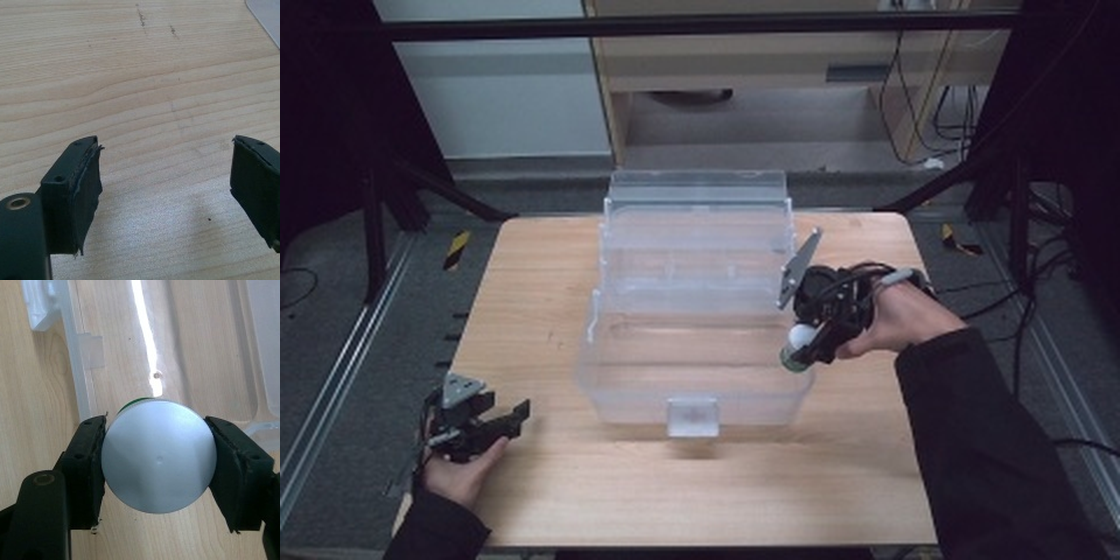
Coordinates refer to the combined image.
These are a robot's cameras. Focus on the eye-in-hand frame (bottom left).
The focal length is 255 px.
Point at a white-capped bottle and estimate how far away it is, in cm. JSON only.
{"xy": [158, 455], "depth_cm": 8.6}
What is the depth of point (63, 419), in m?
0.263
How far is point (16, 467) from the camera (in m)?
0.259
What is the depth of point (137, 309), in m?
0.268
